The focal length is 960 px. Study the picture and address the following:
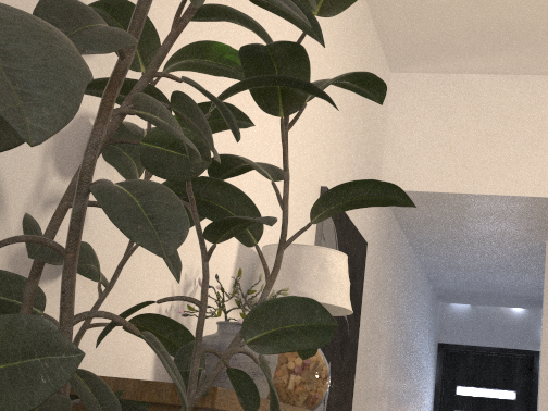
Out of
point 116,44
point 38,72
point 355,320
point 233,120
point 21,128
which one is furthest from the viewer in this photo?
point 355,320

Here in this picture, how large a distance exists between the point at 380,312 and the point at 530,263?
2.10m

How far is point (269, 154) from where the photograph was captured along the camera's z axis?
12.1 feet

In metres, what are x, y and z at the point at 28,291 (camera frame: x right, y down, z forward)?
(-0.34, 0.12, 1.36)

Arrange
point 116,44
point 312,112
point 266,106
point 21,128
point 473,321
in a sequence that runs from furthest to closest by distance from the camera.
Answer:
1. point 473,321
2. point 312,112
3. point 266,106
4. point 116,44
5. point 21,128

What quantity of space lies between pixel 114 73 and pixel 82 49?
166mm

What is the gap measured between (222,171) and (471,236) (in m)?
5.58

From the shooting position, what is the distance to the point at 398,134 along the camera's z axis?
632cm

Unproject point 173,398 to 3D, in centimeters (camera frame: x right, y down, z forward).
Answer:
(-18, 35, 178)

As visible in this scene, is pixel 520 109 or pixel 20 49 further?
pixel 520 109

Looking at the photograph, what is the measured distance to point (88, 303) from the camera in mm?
2282

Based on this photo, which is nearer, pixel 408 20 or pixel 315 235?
pixel 315 235

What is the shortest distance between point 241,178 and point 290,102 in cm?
164

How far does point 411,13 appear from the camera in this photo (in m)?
5.54

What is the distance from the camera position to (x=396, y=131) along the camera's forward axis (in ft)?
20.8

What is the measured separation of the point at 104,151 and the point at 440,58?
4.18m

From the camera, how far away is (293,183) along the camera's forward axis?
4060 mm

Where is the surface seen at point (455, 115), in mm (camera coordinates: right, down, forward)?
(1188, -589, 6259)

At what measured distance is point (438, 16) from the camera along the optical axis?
554 centimetres

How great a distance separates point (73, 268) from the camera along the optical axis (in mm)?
1072

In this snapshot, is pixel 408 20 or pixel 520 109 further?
pixel 520 109

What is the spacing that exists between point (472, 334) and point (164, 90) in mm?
8319

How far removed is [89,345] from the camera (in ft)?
7.54
